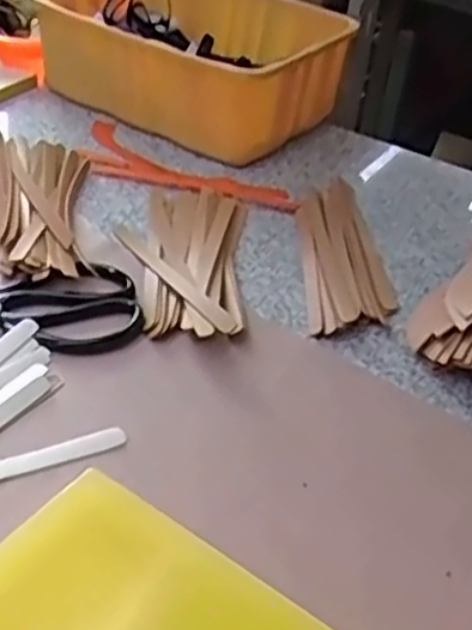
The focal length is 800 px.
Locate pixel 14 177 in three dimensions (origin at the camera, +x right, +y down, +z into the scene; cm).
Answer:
(-19.9, -12.3, 72.5)

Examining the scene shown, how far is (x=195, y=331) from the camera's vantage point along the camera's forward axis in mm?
576

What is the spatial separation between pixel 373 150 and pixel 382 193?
104mm

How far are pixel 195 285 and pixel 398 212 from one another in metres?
0.245

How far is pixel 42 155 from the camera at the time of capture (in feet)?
2.494

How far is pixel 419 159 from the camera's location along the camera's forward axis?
855mm

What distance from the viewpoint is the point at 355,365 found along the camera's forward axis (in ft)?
1.942

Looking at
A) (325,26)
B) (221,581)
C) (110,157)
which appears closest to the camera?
(221,581)

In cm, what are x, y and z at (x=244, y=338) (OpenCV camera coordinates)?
(0.7, 1.8, 59.7)

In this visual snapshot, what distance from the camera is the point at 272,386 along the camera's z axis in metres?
0.578

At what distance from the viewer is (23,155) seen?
757 millimetres

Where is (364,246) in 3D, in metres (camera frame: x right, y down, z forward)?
(0.112, -0.059, 0.710)

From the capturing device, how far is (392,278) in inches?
26.85

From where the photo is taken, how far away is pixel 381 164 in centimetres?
85.9

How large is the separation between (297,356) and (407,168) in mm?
327

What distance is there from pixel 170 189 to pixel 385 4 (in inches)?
45.91

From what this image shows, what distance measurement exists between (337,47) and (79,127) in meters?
0.277

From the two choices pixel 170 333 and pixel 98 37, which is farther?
pixel 98 37

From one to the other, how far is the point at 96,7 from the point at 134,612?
0.739m

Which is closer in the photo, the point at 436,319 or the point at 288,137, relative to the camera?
the point at 436,319

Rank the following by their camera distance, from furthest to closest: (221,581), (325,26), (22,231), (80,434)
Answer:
(325,26)
(22,231)
(80,434)
(221,581)

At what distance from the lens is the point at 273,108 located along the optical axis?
2.627 ft

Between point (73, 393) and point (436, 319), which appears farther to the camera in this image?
point (436, 319)
